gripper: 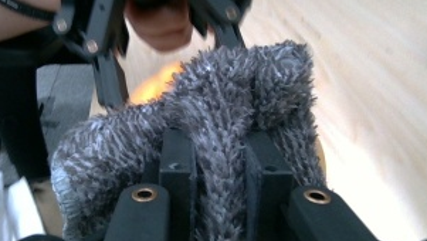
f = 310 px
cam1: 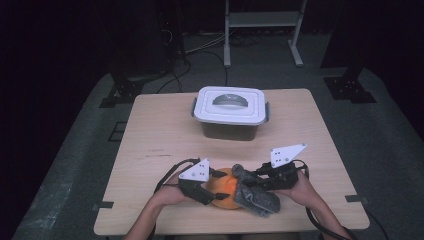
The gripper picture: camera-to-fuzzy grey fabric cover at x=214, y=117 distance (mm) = 84
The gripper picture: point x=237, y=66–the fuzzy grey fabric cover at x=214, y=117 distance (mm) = 16
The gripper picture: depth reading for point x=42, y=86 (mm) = 1518
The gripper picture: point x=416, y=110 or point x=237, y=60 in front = point x=237, y=60
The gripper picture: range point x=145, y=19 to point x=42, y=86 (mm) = 1559
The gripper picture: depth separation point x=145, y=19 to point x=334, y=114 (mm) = 94
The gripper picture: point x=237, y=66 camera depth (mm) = 87
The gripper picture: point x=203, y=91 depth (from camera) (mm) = 84
